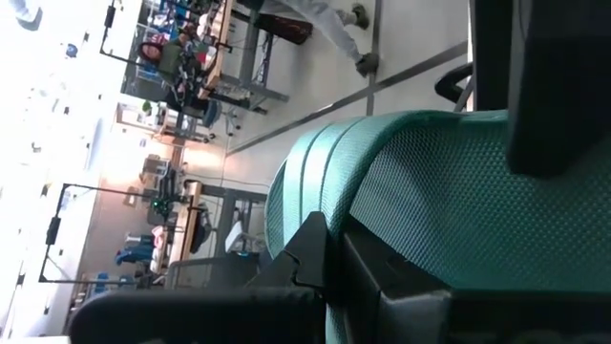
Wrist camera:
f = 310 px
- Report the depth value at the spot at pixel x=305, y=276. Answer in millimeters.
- 62 millimeters
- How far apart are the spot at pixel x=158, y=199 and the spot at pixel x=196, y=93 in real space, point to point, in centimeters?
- 124.1 centimeters
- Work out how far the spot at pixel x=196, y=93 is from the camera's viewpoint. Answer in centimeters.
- 338.2 centimeters
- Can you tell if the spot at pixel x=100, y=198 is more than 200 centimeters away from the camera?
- Yes
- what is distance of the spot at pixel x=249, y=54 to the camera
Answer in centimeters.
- 334.2 centimeters
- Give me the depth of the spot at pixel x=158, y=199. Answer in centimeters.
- 339.9 centimeters
